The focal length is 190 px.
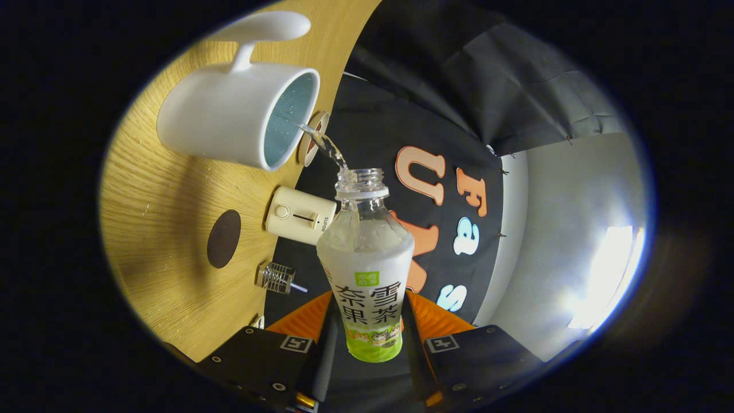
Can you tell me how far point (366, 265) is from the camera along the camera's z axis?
86 mm

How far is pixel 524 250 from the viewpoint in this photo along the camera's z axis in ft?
6.399

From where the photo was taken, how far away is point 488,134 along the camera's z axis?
1.131 metres

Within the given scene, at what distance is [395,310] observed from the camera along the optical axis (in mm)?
110

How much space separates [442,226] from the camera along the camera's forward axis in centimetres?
88.6

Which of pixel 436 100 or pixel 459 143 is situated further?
pixel 459 143

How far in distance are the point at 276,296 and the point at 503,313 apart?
9.194 ft

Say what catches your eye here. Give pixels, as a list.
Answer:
- white mug (231,118)
- wooden table (155,229)
- dark round coaster (224,238)
- round disc (308,154)
- clear plastic bottle (367,270)

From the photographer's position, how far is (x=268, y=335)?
0.063 metres

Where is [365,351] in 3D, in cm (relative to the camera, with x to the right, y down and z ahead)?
(-0.5, 13.3, 11.6)

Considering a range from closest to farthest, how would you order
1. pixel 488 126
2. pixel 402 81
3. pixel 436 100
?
1. pixel 402 81
2. pixel 436 100
3. pixel 488 126

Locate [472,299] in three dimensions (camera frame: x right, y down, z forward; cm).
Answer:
(66.0, 64.1, 98.0)

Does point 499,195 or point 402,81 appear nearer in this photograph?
point 402,81

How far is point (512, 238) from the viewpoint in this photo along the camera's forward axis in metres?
1.918

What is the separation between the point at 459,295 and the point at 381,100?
1352 mm

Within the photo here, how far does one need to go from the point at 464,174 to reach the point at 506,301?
228.1cm

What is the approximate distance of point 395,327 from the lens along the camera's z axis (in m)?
0.117

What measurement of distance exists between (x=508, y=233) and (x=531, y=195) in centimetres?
100.9
